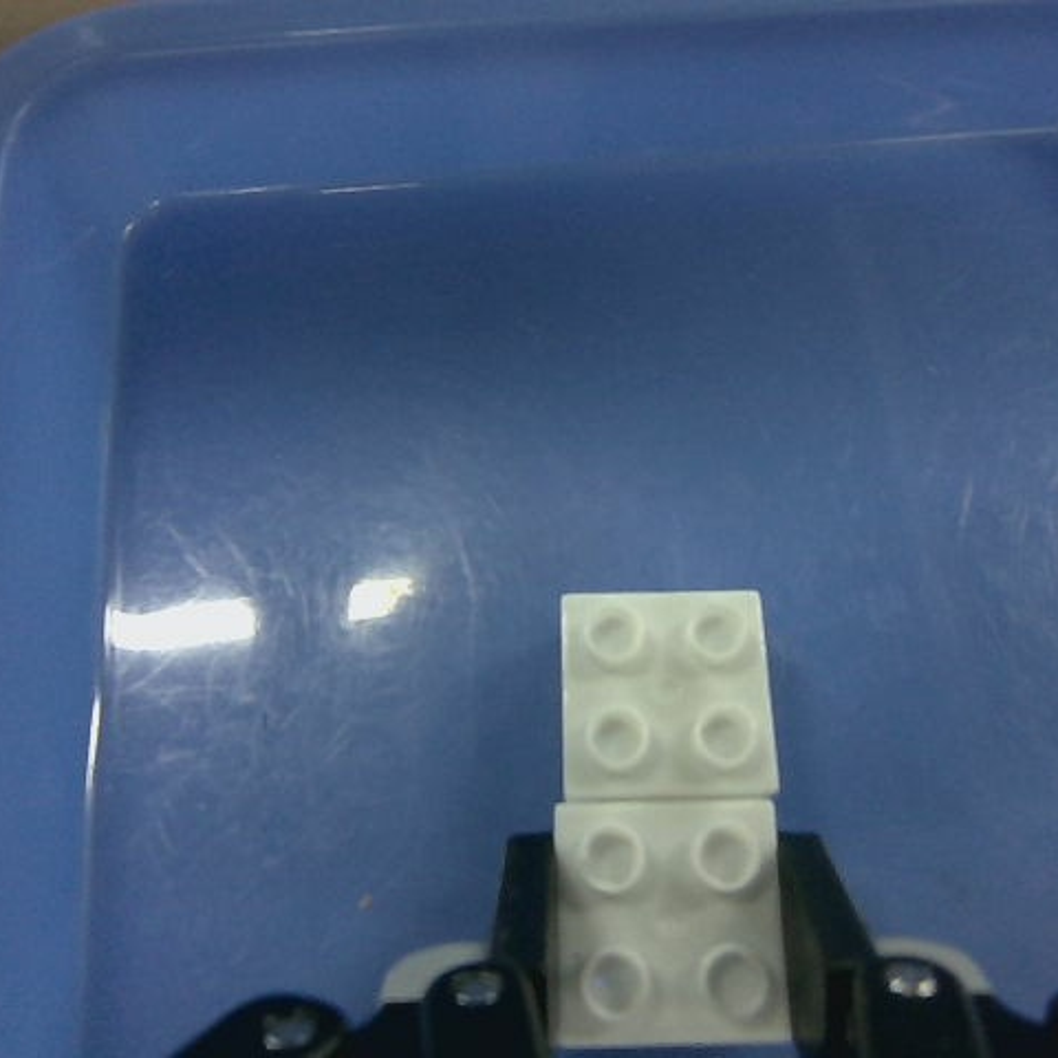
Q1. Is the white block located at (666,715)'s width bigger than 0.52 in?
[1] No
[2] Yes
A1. [2] Yes

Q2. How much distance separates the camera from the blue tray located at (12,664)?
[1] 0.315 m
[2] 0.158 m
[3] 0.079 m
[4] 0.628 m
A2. [2] 0.158 m

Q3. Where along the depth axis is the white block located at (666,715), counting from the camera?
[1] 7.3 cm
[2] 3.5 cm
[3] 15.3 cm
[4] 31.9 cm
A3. [3] 15.3 cm

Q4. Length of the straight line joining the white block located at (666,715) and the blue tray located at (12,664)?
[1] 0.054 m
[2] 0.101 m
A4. [2] 0.101 m

